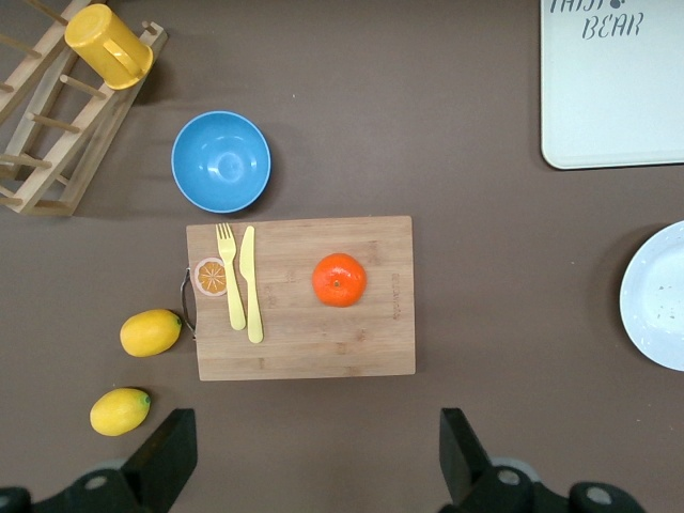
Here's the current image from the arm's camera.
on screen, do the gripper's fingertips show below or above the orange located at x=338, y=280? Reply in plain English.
The gripper's fingertips appear below the orange located at x=338, y=280 in the image.

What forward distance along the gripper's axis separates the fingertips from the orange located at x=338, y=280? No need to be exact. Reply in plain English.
Moving straight along its axis, the tool tip reaches the level of the orange located at x=338, y=280 after 39cm.

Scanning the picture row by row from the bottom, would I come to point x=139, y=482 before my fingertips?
Yes.

